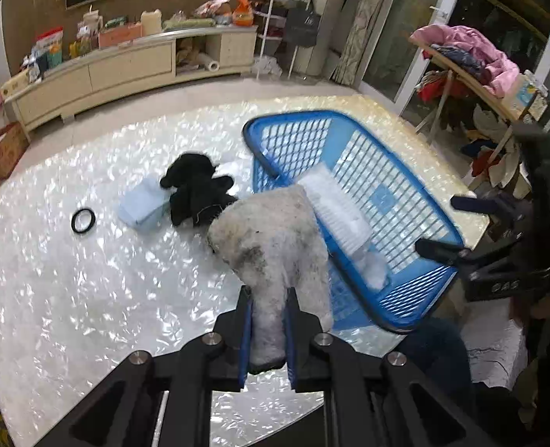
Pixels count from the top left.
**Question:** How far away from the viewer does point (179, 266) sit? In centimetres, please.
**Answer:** About 28.2 cm

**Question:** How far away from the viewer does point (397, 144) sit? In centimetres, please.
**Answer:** About 57.9 cm

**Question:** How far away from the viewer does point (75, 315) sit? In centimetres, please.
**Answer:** About 20.8 cm

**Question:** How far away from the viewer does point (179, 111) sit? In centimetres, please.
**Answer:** About 120.7 cm

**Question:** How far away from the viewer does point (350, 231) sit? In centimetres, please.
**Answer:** About 28.2 cm

